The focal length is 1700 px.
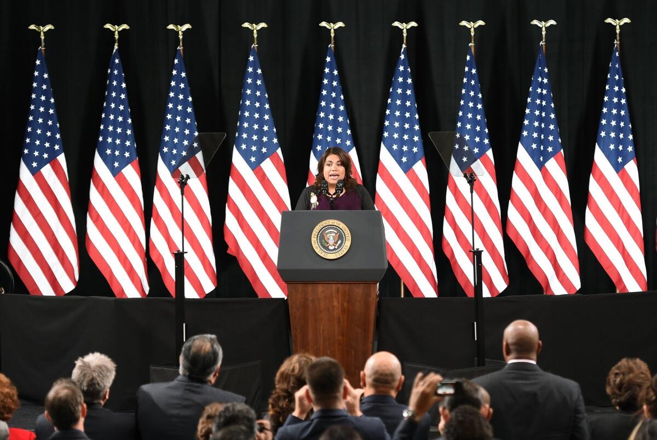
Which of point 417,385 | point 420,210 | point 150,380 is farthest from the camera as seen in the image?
point 420,210

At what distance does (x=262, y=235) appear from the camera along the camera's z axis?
15906 mm

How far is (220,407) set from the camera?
6.17 meters

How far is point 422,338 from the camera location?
1352cm

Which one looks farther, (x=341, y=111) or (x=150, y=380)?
(x=341, y=111)

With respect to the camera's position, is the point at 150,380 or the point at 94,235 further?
the point at 94,235

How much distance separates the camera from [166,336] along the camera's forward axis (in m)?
13.5

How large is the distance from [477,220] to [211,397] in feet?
28.3

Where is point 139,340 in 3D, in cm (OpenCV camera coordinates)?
(-150, 95, 1348)

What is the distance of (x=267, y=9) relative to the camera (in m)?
17.4

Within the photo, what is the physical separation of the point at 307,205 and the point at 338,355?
1.48m

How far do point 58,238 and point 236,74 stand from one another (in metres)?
2.66

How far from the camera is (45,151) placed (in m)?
16.4

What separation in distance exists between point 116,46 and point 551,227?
15.2 ft

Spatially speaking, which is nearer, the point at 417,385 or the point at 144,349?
the point at 417,385

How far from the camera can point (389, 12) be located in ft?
57.2

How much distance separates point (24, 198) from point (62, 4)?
2.41m

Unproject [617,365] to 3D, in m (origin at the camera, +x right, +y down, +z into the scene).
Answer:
(1.29, 0.65, 7.60)

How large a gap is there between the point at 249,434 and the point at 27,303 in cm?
936

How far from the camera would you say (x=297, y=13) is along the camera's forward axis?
57.3ft

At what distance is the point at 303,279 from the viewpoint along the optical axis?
1089 centimetres

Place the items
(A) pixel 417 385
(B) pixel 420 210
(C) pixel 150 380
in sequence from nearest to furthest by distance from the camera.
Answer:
(A) pixel 417 385, (C) pixel 150 380, (B) pixel 420 210

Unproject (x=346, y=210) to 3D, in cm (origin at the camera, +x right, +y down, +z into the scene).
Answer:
(12, -6, 1102)
